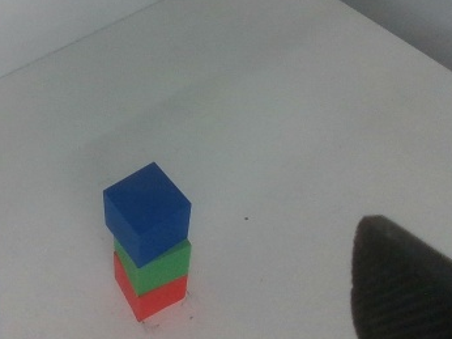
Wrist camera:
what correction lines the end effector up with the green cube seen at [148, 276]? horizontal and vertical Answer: Adjust 0.8 cm to the left and 23.6 cm down.
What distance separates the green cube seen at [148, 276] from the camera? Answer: The green cube seen at [148, 276] sits about 49.1 cm away.
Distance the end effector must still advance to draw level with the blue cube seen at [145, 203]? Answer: 29.4 cm ahead.
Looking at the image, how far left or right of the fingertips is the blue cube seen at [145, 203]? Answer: Estimate: 1.0 cm to the left.
